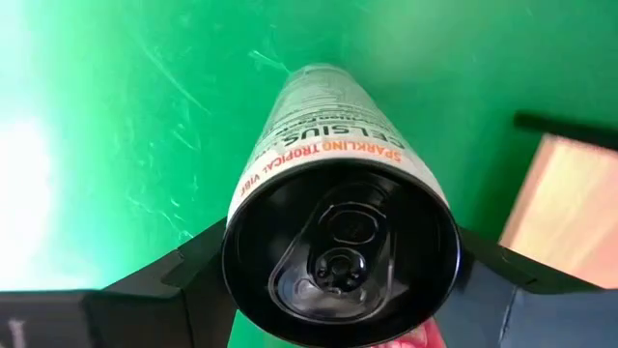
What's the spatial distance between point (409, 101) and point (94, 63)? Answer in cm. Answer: 20.8 centimetres
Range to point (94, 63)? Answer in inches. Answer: 8.0 inches
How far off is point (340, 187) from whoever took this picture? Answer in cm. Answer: 7.0 centimetres
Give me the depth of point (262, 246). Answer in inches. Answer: 2.9 inches
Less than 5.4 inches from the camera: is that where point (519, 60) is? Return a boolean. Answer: False
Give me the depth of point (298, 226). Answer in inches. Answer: 2.9 inches
